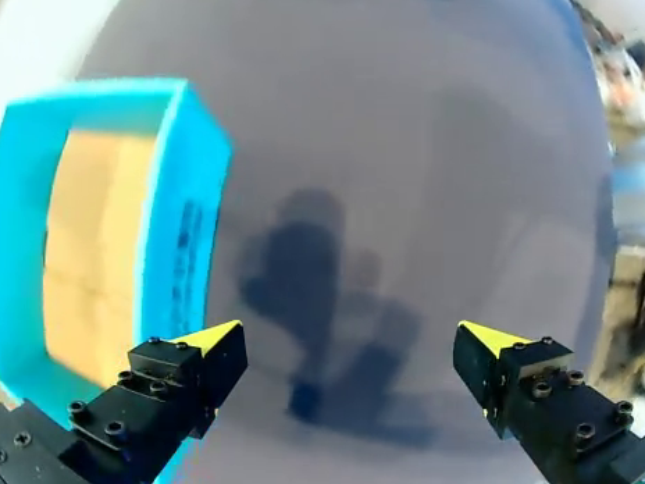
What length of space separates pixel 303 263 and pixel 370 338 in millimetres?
115

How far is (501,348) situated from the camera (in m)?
0.079

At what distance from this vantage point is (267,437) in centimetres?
31.6

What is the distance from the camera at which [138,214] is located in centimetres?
30.2

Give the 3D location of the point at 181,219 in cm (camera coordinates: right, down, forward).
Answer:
(-11.5, -1.6, 22.0)

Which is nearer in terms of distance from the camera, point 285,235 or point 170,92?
point 170,92

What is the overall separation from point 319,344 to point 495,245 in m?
0.249

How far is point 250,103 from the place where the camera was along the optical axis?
0.314 m

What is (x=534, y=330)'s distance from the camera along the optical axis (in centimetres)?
33.4

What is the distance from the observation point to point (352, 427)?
322 mm

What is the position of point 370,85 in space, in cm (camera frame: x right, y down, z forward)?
(5.6, -19.1, 32.1)

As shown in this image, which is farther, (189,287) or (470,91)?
(470,91)

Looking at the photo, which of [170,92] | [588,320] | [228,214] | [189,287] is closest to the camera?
[170,92]

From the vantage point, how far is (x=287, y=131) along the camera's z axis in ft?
1.038

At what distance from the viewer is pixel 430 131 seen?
0.324m

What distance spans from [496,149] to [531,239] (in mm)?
136

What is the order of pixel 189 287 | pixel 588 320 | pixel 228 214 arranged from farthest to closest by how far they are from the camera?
pixel 588 320
pixel 228 214
pixel 189 287

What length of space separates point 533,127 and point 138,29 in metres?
0.639

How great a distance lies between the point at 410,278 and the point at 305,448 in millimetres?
264

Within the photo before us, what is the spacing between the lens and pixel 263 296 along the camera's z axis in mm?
315

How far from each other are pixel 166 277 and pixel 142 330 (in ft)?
0.155

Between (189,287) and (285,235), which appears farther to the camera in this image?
(285,235)

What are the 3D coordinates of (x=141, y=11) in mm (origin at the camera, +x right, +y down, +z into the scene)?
(-320, -366, 304)
